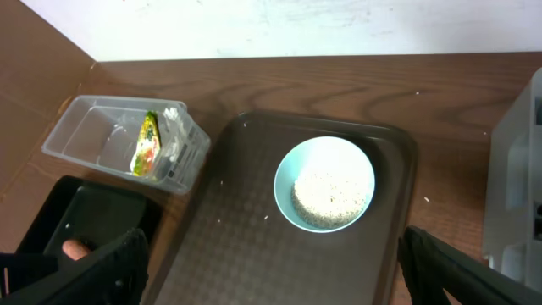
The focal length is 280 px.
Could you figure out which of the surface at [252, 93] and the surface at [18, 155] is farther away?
For the surface at [252, 93] versus the surface at [18, 155], the deeper object is the surface at [18, 155].
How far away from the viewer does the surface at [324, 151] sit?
From the viewpoint of this photo, the surface at [324, 151] is 357 mm away.
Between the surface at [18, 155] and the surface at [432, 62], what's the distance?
distance from the surface at [18, 155] to the surface at [432, 62] is roughly 949 mm
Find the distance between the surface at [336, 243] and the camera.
The surface at [336, 243] is at a depth of 334 mm.
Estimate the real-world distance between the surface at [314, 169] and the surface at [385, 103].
The surface at [385, 103] lies at a distance from the surface at [314, 169] of about 143 mm.
